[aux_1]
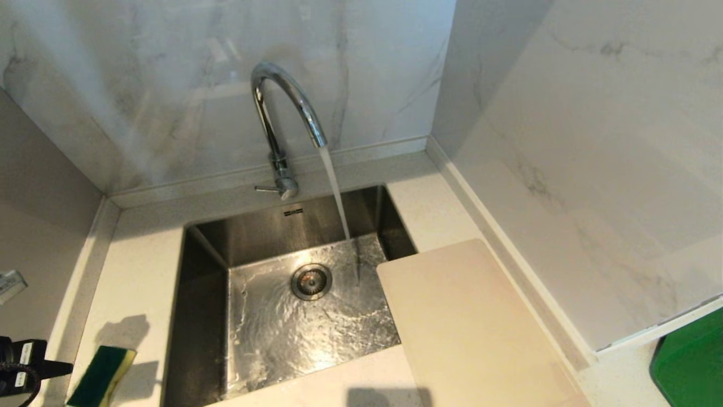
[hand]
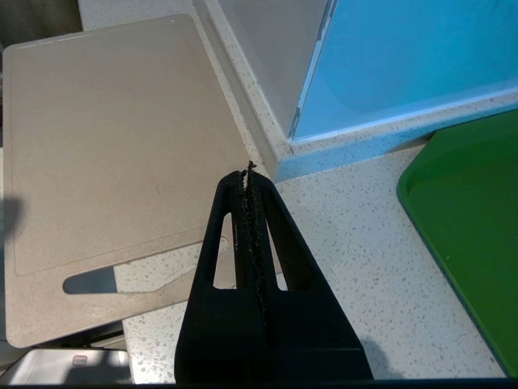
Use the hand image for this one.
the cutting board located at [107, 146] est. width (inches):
10.1
